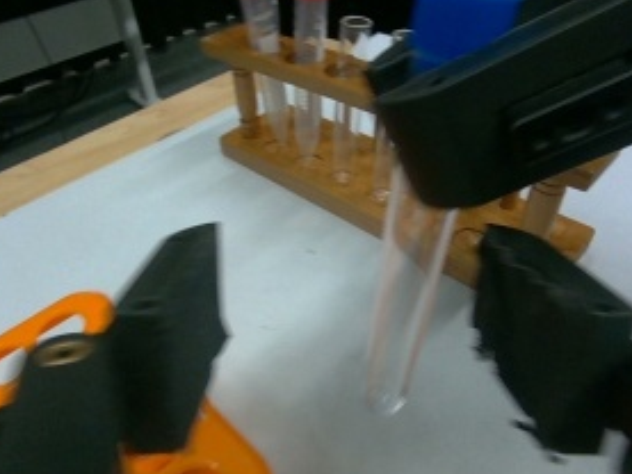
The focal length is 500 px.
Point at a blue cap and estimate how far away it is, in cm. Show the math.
Position in the image: (466, 7)
Endpoints: (411, 23), (512, 23)
Apparent size = 512 - 411 = 101 px
True size ≈ 1.7 cm
Distance = focal length × true size / apparent size = 500 × 1.7 / 101 = 8.4 cm
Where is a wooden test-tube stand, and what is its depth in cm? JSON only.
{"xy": [252, 146], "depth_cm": 34.7}
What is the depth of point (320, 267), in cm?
27.7
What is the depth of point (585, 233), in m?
0.262
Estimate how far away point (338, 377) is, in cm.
22.4
